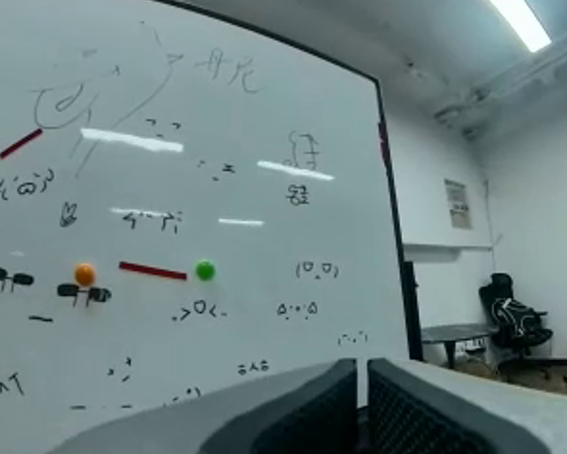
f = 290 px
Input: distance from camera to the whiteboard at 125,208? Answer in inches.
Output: about 18.5 inches
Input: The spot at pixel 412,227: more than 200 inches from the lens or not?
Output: no
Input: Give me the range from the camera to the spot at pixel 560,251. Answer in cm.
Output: about 225.7 centimeters
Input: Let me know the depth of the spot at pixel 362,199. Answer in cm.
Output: about 68.4 centimeters
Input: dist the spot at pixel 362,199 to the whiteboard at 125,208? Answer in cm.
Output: about 49.9 centimeters
